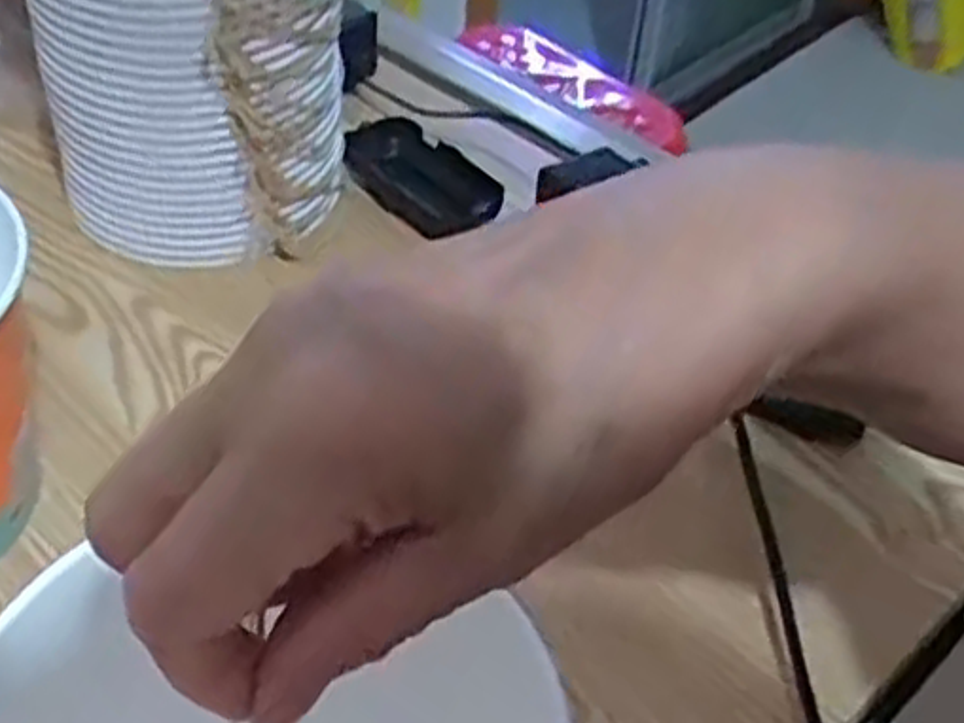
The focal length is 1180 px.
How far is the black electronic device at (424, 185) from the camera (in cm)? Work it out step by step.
Opposite edges: (352, 129), (483, 224)
True size ≈ 9.9 cm
Apparent size = sqrt((483 - 352)^2 + (224 - 129)^2) = 162 px
Distance from the camera = focal length * true size / apparent size = 1180 * 9.9 / 162 = 72.1 cm
